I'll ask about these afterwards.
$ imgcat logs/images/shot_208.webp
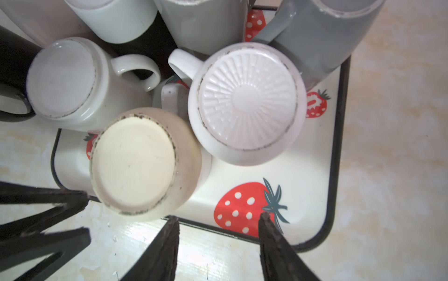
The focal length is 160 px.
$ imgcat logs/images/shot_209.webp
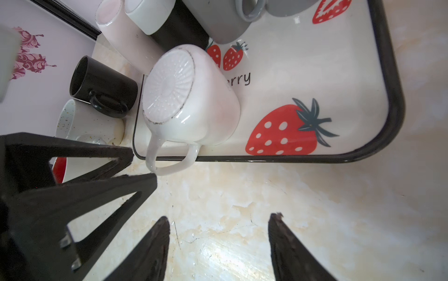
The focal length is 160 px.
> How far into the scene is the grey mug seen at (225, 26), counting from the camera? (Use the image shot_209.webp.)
8.4 inches
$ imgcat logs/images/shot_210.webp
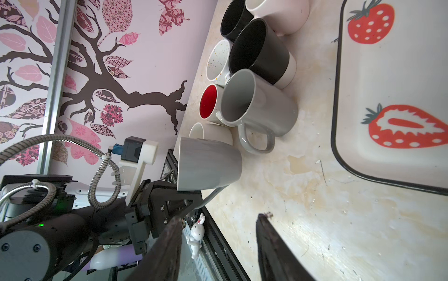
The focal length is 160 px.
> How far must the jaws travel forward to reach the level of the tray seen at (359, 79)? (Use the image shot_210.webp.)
6.1 inches
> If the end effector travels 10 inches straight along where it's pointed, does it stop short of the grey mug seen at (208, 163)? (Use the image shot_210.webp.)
No
